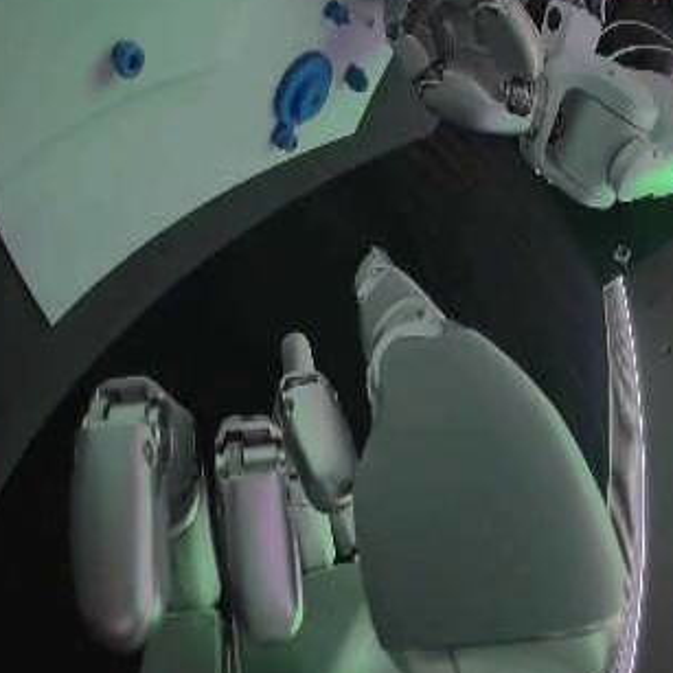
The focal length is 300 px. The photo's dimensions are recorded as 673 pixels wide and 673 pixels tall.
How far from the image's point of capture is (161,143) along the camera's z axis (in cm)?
16.9

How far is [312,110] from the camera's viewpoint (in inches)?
9.98

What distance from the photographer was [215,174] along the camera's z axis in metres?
0.242

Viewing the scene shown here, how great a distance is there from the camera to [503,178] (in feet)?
5.591

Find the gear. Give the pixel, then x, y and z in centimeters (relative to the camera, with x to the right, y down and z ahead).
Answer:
[303, 88], at (-3.3, -17.3, 23.0)

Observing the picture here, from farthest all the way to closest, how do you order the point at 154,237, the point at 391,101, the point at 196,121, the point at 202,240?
the point at 391,101 > the point at 202,240 > the point at 154,237 > the point at 196,121

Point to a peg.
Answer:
(126,60)

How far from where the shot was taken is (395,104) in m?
0.438

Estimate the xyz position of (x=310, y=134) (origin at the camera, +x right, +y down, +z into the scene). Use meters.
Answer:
(-0.034, -0.187, 0.321)

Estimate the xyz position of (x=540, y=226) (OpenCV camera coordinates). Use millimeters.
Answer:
(1433, -687, 1781)

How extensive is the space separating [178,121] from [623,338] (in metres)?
3.024

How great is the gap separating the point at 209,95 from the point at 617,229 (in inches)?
138.75

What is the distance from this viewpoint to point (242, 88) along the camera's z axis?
19.5cm

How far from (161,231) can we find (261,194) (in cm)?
13.8

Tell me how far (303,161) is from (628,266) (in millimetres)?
3477

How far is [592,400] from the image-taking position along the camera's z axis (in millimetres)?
1433

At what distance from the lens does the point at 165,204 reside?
212 mm

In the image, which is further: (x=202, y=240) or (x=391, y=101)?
(x=391, y=101)

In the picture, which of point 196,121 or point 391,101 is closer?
point 196,121
